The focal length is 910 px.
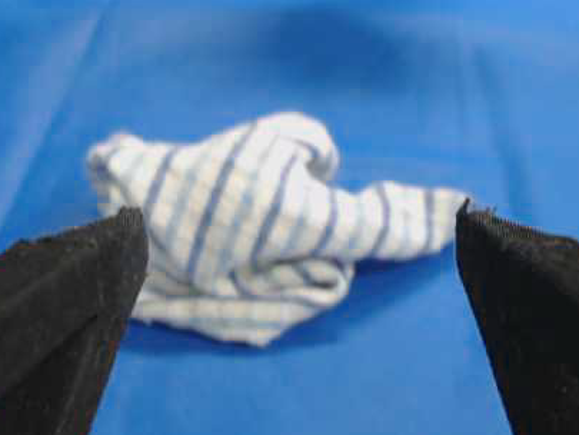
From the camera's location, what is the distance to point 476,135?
0.565 meters

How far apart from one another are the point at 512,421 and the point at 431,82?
493mm

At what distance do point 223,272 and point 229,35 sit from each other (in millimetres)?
278

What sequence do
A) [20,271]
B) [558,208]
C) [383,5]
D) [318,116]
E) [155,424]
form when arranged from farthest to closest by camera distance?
1. [383,5]
2. [318,116]
3. [558,208]
4. [155,424]
5. [20,271]

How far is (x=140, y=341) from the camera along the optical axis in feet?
1.471

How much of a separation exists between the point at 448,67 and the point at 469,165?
0.360 feet

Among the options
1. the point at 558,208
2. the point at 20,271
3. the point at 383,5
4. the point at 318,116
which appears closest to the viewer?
the point at 20,271

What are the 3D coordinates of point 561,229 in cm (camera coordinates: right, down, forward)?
(14.8, 0.7, 49.7)

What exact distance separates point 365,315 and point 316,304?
0.100 ft

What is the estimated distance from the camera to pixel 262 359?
0.436m

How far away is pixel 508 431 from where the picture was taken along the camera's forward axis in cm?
40.8

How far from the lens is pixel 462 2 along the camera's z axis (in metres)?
0.696

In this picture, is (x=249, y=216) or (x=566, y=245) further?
(x=249, y=216)

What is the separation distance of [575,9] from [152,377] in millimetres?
444

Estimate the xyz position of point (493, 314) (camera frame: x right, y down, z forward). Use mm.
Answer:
(33, 15, 146)

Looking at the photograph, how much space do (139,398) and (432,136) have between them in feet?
0.819

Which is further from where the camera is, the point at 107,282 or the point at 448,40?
the point at 448,40

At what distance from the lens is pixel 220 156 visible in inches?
17.26

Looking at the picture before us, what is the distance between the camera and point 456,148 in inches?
21.82

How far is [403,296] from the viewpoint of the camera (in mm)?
462

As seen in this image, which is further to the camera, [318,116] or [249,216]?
[318,116]

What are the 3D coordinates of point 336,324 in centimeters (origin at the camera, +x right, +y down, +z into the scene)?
(2.3, 5.3, 45.0)

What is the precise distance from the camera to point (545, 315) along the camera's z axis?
0.120 m
